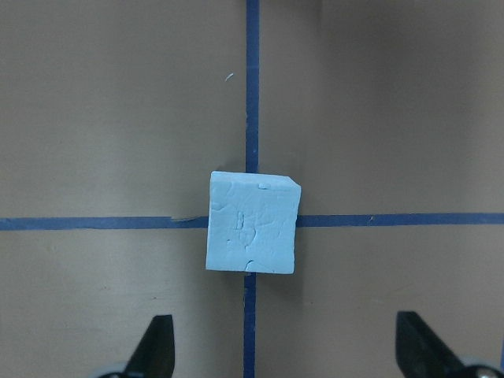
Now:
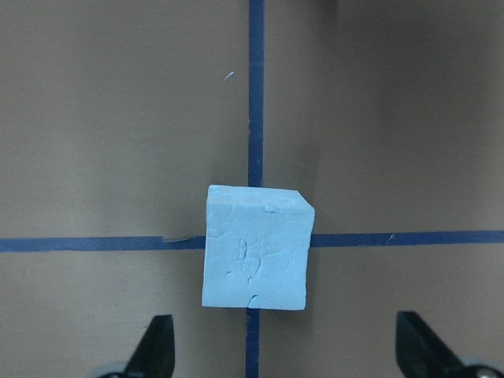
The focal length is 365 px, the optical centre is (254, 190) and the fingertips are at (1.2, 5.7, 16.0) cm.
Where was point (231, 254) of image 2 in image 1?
[231, 225]
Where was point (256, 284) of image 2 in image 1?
[251, 251]
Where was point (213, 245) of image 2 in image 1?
[216, 216]
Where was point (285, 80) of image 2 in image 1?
[277, 81]
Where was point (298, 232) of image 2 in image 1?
[287, 206]
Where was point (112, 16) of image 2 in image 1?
[131, 25]
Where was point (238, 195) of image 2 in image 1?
[236, 177]
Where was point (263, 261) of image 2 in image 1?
[257, 231]
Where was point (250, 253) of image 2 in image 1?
[247, 223]
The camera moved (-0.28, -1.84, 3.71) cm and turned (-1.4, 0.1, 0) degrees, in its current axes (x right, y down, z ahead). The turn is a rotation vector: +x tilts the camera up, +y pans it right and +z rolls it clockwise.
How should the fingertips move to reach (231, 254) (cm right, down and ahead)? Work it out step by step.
In image 1: (231, 225)
Lens distortion: small
With the camera's turn undone = (231, 225) rotated by (1.4, -0.1, 0) degrees = (230, 216)
Shift in y = 216 - 254 = -38 px
Pixels from centre = 216 - 190 = 26 px
Depth = (focal length · move down - pixels from centre · move ahead) / shift = (365 · (-1.84) - 26 · 3.71) / (-38) = (-671.6 - 96.46) / (-38) = -768.06 / (-38) = 20.2 cm
Right of the camera = (x - centre x) · depth / focal length = (231 - 254) · 20.2 / 365 = -1.3 cm
Down from the camera = (y - centre y) · depth / focal length = (254 - 190) · 20.2 / 365 = 3.5 cm
Offset = (right, down, depth) - fingertips = (-1.3, 3.5, 20.2) - (1.2, 5.7, 16.0) = (-2.5, -2.2, 4.2) cm
Would the fingertips close on that exact spot? no
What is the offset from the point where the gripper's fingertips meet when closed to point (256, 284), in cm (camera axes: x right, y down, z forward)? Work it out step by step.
In image 1: (251, 251)
Lens distortion: small
With the camera's turn undone = (251, 251) rotated by (1.4, -0.1, 0) degrees = (250, 242)
Shift in y = 242 - 284 = -42 px
Pixels from centre = 242 - 190 = 52 px
Depth = (focal length · move down - pixels from centre · move ahead) / shift = (365 · (-1.84) - 52 · 3.71) / (-42) = (-671.6 - 192.92) / (-42) = -864.52 / (-42) = 20.6 cm
Right of the camera = (x - centre x) · depth / focal length = (256 - 254) · 20.6 / 365 = 0.1 cm
Down from the camera = (y - centre y) · depth / focal length = (284 - 190) · 20.6 / 365 = 5.3 cm
Offset = (right, down, depth) - fingertips = (0.1, 5.3, 20.6) - (1.2, 5.7, 16.0) = (-1.1, -0.4, 4.6) cm
Would the fingertips close on that exact spot? no
